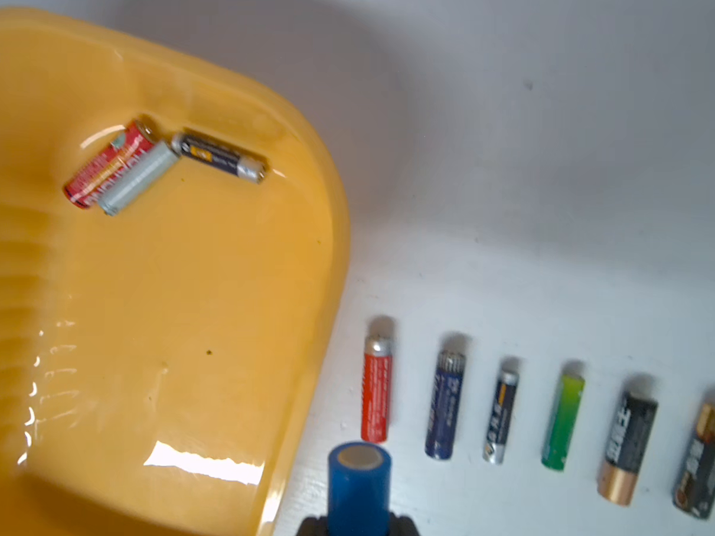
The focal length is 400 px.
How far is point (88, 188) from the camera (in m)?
0.187
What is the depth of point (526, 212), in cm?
18.3
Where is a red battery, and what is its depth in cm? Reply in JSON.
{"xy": [136, 139], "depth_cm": 18.2}
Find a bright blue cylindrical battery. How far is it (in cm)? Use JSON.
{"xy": [356, 461], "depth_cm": 8.4}
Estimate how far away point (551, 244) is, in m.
0.184
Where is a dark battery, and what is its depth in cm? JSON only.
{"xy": [451, 360], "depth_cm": 18.4}
